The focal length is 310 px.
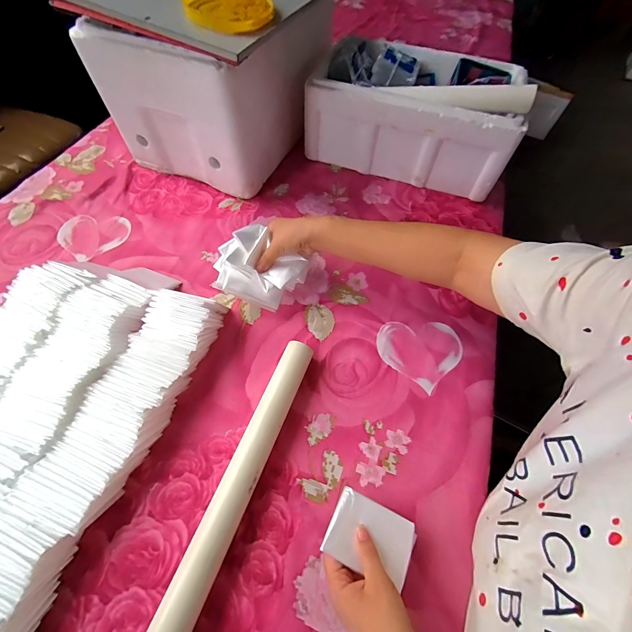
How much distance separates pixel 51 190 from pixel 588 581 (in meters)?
0.889

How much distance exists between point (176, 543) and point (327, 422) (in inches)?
8.58

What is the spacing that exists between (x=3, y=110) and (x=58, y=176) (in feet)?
2.416

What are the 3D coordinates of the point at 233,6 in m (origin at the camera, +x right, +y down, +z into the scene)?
(-0.120, -0.453, 0.457)

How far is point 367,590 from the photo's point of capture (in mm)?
288

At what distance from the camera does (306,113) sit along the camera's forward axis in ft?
1.995

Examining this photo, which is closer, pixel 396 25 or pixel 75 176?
pixel 75 176

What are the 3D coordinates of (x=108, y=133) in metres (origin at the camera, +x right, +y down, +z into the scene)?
(-0.467, -0.411, 0.705)

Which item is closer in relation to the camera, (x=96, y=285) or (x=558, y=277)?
(x=558, y=277)

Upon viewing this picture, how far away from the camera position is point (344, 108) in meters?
0.575

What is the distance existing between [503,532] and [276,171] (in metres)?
0.676

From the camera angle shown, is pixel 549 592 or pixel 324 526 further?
pixel 324 526

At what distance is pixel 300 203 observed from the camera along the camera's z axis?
622 millimetres

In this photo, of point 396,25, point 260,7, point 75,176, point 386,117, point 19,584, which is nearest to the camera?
point 19,584

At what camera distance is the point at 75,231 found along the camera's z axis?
566 mm

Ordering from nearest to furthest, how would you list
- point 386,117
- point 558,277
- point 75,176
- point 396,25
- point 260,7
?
point 558,277
point 260,7
point 386,117
point 75,176
point 396,25

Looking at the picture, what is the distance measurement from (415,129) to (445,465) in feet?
1.788

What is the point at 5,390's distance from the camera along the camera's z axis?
1.238 feet

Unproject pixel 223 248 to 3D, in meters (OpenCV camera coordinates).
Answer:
(-0.142, -0.103, 0.478)

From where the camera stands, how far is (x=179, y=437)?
40.7 centimetres

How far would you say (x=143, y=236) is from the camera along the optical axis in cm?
57.0

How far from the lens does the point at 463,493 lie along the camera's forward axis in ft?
1.272

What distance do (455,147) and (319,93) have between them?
0.264 m
